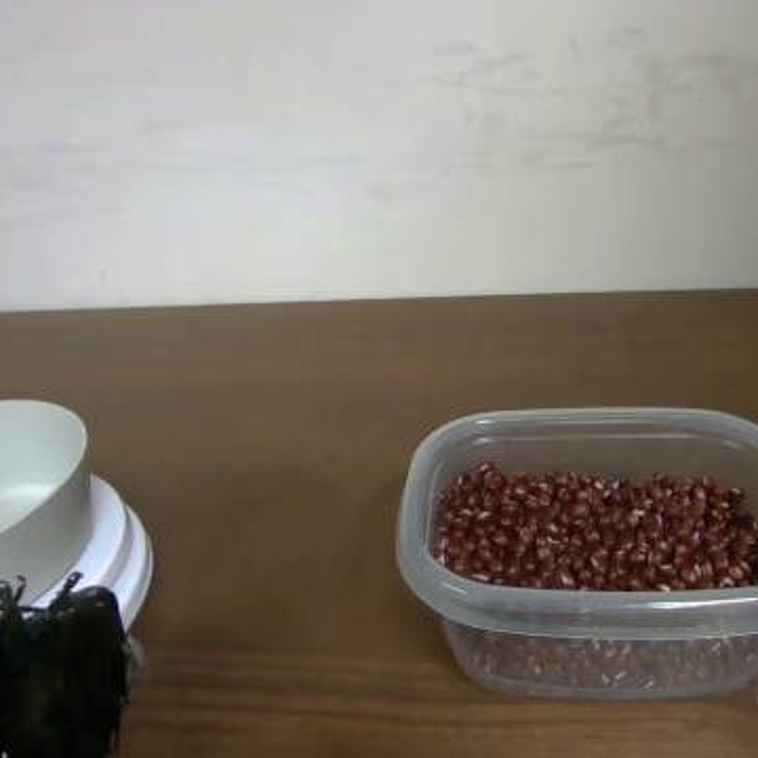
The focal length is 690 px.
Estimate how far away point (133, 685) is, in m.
0.285
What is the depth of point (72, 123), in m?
0.564
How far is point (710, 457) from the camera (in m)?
0.308
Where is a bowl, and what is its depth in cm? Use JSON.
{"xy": [615, 645], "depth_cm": 22.8}
